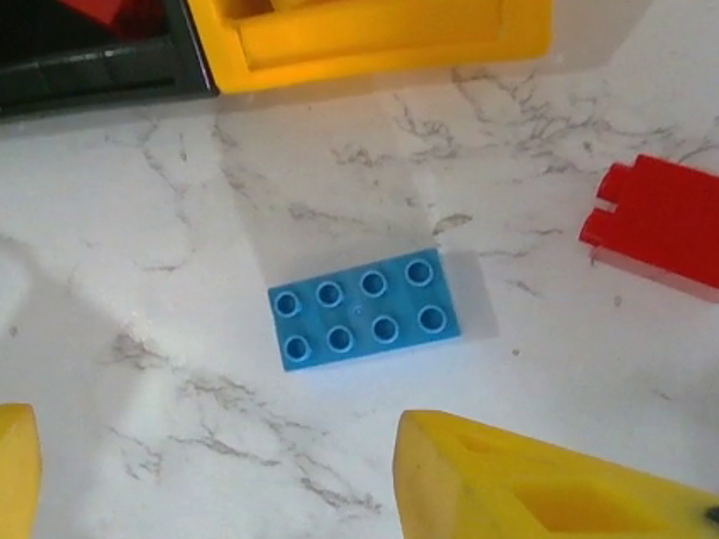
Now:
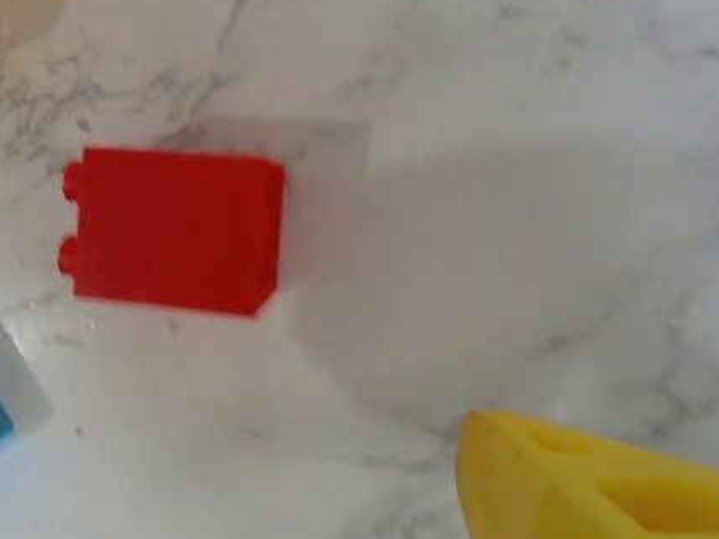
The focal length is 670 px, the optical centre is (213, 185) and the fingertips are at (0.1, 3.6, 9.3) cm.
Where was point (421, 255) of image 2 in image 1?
out of view
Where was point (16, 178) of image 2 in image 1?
[520, 167]
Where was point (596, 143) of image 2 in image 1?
out of view
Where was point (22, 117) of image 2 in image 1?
[538, 128]
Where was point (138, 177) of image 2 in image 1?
[679, 184]
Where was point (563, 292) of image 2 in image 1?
out of view
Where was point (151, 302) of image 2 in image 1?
[663, 267]
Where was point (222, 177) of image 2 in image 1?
out of view
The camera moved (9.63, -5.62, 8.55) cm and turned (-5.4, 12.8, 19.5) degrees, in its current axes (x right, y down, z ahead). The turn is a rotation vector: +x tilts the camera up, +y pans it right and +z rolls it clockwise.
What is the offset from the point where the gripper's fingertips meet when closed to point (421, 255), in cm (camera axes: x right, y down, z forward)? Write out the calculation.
Match in image 1: out of view, so can't triangulate
Depth ≈ 15.2 cm
Right of the camera = (x - centre x) * depth / focal length = (421 - 213) * 15.2 / 670 = 4.7 cm
Down from the camera = (y - centre y) * depth / focal length = (255 - 185) * 15.2 / 670 = 1.6 cm
From the fingertips = (right, down, depth) - fingertips = (4.7, 1.6, 15.2) - (0.1, 3.6, 9.3) = (4.6, -2.0, 5.9) cm
Is that point where the fingertips would close? no
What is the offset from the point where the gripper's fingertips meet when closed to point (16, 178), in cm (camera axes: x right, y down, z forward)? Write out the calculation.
Match in image 1: (520, 167)
Lens distortion: small
Corrected for the turn = (520, 167) rotated by (5.4, -12.8, -19.5) degrees = (326, 36)
Shift in x = 326 - 16 = 310 px
Pixels from centre = 326 - 213 = 113 px
Depth = (focal length * move right - pixels from centre * move ahead) / shift = (670 * 9.63 - 113 * 8.55) / 310 = (6452.1 - 966.15) / 310 = 5485.95 / 310 = 17.7 cm
Right of the camera = (x - centre x) * depth / focal length = (16 - 213) * 17.7 / 670 = -5.2 cm
Down from the camera = (y - centre y) * depth / focal length = (178 - 185) * 17.7 / 670 = -0.2 cm
From the fingertips = (right, down, depth) - fingertips = (-5.2, -0.2, 17.7) - (0.1, 3.6, 9.3) = (-5.3, -3.8, 8.4) cm
Is that point where the fingertips would close? no
